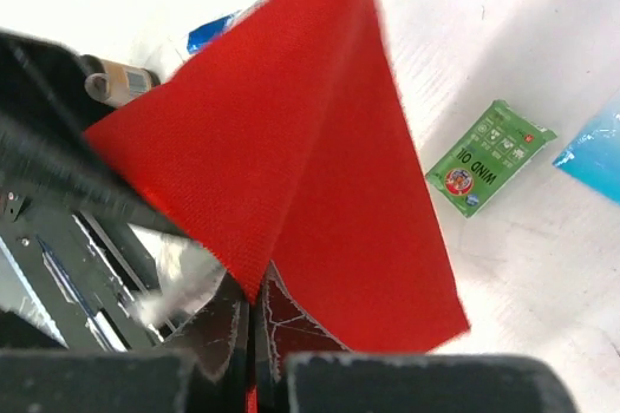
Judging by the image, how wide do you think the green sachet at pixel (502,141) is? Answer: About 3.3 cm.
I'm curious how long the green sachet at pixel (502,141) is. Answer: Roughly 5.5 cm.
